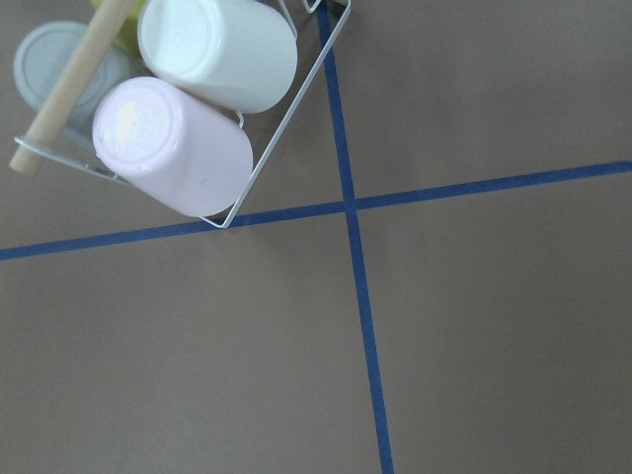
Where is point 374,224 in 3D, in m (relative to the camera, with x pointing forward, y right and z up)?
(0.398, 0.050, 0.013)

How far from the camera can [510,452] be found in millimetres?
382

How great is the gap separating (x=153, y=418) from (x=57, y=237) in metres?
0.186

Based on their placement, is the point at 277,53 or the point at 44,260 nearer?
the point at 277,53

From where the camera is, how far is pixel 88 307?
1.367 ft

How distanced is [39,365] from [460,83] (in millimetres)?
454

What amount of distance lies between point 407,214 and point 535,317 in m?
0.136

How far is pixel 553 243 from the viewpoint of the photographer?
1.261 feet

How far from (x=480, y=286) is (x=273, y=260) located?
0.179 m

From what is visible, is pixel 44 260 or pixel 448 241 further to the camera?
pixel 44 260

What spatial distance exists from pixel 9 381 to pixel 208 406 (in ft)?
0.621

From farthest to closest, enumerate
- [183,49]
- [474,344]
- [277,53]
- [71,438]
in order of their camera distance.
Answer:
[71,438]
[474,344]
[277,53]
[183,49]

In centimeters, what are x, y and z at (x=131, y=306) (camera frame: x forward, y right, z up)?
(41.3, -16.6, -6.0)

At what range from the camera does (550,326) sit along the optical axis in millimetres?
382

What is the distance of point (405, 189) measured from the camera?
39.6 cm

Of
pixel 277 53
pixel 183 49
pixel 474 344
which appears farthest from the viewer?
pixel 474 344

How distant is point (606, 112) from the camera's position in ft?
1.261

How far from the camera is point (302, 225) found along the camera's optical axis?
0.403 metres

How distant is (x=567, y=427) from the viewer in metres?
0.379

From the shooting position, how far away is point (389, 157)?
398 millimetres

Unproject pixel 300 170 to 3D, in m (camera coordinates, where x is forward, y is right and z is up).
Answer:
(0.404, -0.014, 0.061)

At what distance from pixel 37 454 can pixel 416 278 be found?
37.8 centimetres
